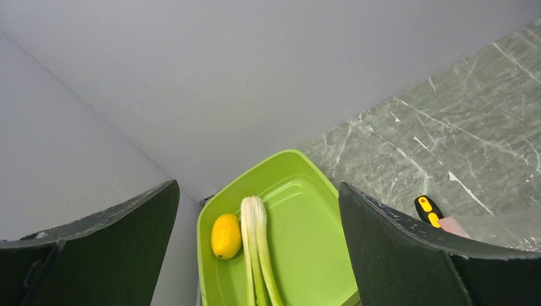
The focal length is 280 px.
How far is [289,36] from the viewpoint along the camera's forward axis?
1.898 ft

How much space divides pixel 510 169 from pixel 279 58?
1.502 feet

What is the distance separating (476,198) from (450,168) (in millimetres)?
69

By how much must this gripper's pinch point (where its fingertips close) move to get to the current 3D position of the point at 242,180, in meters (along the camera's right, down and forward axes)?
(-0.056, 0.040, 0.479)

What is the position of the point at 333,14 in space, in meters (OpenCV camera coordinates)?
(0.132, -0.288, 0.563)

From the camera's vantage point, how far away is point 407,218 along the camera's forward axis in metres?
0.094

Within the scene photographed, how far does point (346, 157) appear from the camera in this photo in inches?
24.24

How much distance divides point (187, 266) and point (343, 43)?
61.3 centimetres

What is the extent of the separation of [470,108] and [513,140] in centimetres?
10.9

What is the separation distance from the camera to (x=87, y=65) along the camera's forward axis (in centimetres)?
56.9

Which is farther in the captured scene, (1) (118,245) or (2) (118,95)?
(2) (118,95)

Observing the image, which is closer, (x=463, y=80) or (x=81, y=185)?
(x=81, y=185)

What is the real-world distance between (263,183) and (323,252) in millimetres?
219

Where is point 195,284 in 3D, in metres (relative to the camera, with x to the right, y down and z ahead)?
(-0.169, 0.294, 0.622)

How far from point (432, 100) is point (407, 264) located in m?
0.633

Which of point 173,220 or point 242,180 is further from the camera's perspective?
point 242,180

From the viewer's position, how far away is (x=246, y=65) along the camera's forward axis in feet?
1.989

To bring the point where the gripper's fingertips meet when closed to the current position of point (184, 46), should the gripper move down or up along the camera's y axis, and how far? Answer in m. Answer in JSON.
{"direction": "up", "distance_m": 0.242}

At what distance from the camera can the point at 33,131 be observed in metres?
0.464

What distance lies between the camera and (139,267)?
0.103 m

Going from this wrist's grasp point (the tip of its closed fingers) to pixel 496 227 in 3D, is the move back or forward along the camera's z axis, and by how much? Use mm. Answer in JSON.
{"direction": "forward", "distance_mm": 226}

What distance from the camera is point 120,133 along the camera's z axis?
0.658 m

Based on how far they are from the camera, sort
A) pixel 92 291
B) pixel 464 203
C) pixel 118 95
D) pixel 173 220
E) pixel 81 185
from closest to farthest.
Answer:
1. pixel 92 291
2. pixel 173 220
3. pixel 464 203
4. pixel 81 185
5. pixel 118 95

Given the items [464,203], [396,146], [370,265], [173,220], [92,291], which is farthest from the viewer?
[396,146]

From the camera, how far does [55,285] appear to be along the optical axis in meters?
0.063

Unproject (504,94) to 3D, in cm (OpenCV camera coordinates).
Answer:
(44.4, -11.3, 51.4)

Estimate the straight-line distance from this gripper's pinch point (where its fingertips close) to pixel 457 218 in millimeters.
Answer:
395
